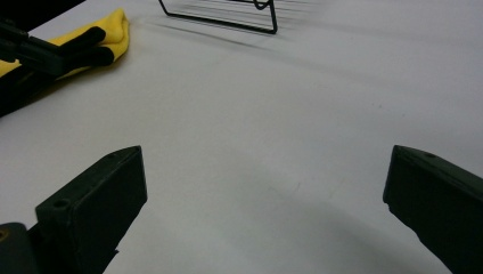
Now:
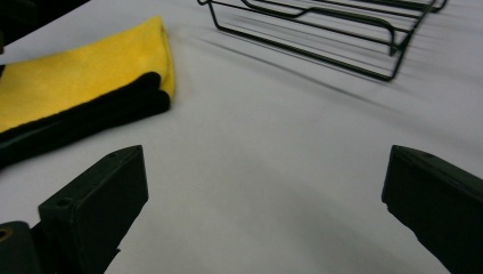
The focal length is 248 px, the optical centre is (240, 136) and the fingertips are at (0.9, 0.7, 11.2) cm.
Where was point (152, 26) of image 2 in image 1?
[114, 15]
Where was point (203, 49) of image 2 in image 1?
[153, 30]
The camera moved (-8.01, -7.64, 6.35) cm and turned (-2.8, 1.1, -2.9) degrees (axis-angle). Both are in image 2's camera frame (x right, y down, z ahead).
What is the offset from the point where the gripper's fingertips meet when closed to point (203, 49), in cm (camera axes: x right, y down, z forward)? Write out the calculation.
In image 1: (153, 30)
Lens distortion: small
With the camera's turn undone = (153, 30) rotated by (2.8, -1.1, 2.9) degrees = (152, 10)
Disparity in x = 152 - 203 = -51 px
Pixels from centre = 152 - 240 = -88 px
Depth = (focal length × move right - pixels from centre × move ahead) / disparity = (248 × (-8.01) - (-88) × 6.35) / (-51) = (-1986.48 - (-558.8)) / (-51) = -1427.68 / (-51) = 28.0 cm
Right of the camera = (x - centre x) × depth / focal length = (203 - 240) × 28.0 / 248 = -4.2 cm
Down from the camera = (y - centre y) × depth / focal length = (49 - 136) × 28.0 / 248 = -9.8 cm
Offset = (right, down, depth) - fingertips = (-4.2, -9.8, 28.0) - (0.9, 0.7, 11.2) = (-5.1, -10.5, 16.8) cm
Between the fingers? no
